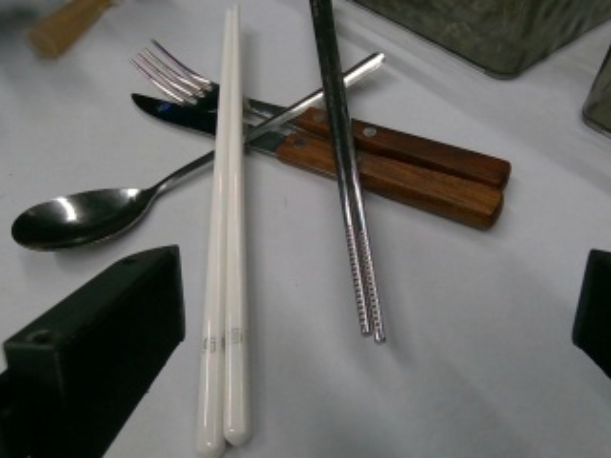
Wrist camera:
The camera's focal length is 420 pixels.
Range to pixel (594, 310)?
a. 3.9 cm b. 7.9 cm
b.
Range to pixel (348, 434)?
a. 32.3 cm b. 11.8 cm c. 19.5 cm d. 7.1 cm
b.
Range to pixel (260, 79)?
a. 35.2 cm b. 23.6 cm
b.
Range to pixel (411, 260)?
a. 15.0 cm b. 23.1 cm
a.
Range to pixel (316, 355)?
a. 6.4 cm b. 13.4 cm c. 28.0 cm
b.
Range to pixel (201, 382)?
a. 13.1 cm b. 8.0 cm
a.
